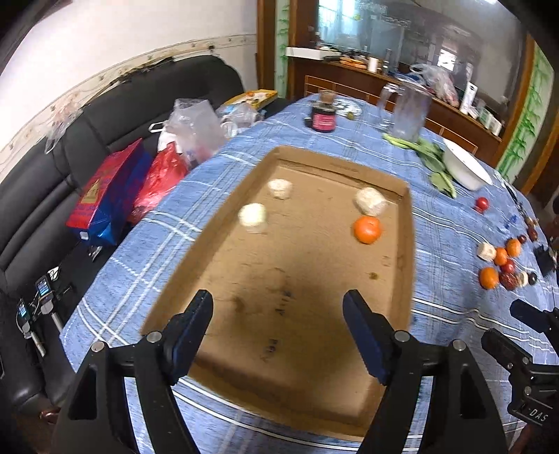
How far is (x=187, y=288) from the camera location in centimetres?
19.2

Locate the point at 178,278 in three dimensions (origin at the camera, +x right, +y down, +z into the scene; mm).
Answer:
(-92, 40, 179)

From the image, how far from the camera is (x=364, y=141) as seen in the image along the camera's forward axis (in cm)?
39.9

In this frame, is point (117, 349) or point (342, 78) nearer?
point (117, 349)

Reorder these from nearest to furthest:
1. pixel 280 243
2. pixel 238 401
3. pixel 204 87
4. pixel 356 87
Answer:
1. pixel 238 401
2. pixel 280 243
3. pixel 356 87
4. pixel 204 87

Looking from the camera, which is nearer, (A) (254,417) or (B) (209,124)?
(A) (254,417)

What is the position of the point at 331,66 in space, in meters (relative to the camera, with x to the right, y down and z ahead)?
(0.271, -0.859, 0.822)

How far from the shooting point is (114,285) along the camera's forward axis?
0.181 meters

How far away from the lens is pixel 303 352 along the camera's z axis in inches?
6.54

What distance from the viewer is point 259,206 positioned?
0.236 m

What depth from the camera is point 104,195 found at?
17.42 inches

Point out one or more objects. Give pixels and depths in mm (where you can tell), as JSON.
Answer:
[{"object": "black sofa", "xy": [52, 182]}, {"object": "shallow cardboard tray", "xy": [407, 244], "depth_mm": 212}]

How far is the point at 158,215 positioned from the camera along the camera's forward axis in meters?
0.249

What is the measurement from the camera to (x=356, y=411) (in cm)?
13.0

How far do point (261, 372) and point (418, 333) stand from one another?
0.162 m

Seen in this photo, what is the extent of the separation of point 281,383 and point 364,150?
40.4 cm

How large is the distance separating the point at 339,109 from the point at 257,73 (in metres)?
1.084

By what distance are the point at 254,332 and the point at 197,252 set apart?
9.4cm
